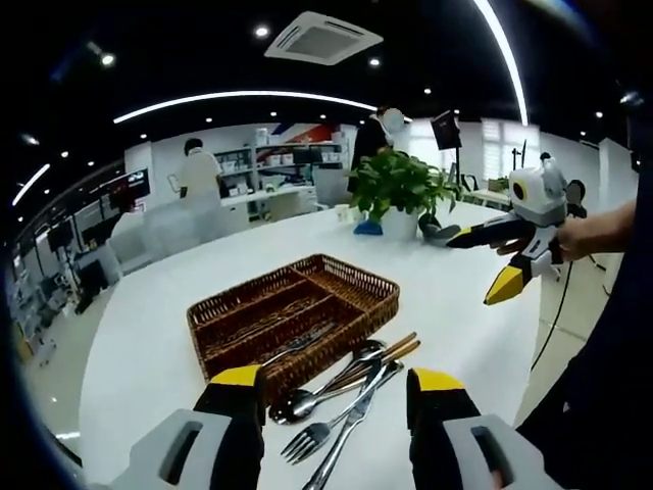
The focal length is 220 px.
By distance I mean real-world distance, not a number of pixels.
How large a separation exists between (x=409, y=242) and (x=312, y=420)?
25.06 inches

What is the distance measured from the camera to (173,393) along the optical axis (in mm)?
219

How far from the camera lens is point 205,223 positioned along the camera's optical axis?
1003 millimetres

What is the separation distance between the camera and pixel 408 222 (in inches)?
28.23

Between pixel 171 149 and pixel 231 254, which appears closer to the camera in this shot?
pixel 231 254

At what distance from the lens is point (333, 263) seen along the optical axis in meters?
0.52

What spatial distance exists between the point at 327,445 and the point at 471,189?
399.1cm

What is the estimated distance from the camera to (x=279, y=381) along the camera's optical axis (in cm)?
23.7

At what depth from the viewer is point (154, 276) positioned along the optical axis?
60.1cm

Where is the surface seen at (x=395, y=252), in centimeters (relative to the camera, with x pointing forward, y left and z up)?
(64.8, -17.7, 3.0)

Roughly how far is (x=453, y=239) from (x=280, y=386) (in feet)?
1.06

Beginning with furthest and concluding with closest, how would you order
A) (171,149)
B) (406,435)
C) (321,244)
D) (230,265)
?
(171,149) > (321,244) > (230,265) > (406,435)

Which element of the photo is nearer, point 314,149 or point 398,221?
point 398,221

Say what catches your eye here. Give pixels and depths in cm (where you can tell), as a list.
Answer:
- potted green plant (397, 184): 63.2 cm
- fork (312, 441): 18.1 cm
- round white table (143, 337)
- brown wicker tray (351, 277): 48.7 cm

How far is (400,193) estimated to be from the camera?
2.125 ft

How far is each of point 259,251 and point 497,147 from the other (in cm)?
536.8

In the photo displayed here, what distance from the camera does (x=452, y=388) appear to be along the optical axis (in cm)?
7.1

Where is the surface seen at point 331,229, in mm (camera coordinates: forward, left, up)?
(904, 29, 140)
